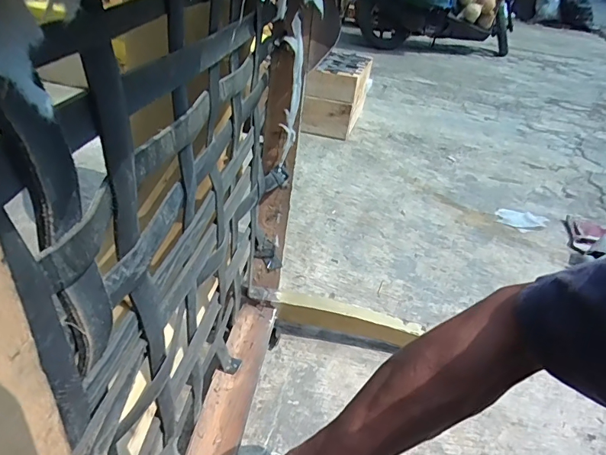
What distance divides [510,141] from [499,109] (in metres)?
0.425

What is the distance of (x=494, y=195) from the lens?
1356 mm

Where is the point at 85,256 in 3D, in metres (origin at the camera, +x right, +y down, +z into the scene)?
(-0.125, 0.017, 0.244)

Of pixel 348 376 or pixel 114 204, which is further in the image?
pixel 348 376

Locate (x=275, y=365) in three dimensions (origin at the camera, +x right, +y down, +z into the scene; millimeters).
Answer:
(-50, 245, 755)

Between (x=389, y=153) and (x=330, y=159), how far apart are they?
24.1 cm

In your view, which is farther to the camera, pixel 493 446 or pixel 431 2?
pixel 431 2

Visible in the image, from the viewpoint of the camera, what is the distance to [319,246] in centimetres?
104.8

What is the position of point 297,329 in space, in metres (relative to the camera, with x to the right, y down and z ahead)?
(-0.011, 0.197, 0.821)

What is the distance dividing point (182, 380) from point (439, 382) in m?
0.280

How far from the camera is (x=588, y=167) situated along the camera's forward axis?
1628mm

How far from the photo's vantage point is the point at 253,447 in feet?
2.066

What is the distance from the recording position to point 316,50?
705 millimetres

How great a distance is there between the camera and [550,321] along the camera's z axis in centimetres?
29.2

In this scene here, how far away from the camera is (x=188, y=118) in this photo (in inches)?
14.88

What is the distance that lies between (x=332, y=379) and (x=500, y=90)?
2.259m

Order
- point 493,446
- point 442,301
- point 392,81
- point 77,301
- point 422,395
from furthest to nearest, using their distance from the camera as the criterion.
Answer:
point 392,81
point 442,301
point 493,446
point 422,395
point 77,301

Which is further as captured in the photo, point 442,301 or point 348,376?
point 442,301

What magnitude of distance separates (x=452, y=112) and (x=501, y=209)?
996mm

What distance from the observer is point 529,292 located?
0.320 metres

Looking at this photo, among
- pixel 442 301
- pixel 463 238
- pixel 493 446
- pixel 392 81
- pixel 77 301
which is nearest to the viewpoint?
pixel 77 301

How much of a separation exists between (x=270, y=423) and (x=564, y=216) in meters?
1.075

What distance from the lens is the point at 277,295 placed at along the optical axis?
78.0 centimetres
